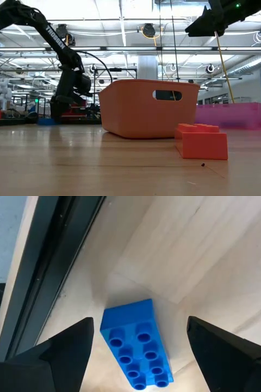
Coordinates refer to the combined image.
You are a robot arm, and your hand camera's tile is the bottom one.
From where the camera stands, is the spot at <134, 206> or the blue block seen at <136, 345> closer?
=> Pretty sure it's the spot at <134, 206>.
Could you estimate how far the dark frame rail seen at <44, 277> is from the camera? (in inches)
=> I'd estimate 3.4 in.
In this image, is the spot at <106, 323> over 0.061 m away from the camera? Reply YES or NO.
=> YES
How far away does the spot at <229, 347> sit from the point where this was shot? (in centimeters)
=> Approximately 7.3 cm.
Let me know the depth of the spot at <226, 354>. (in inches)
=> Estimated at 3.0 in.
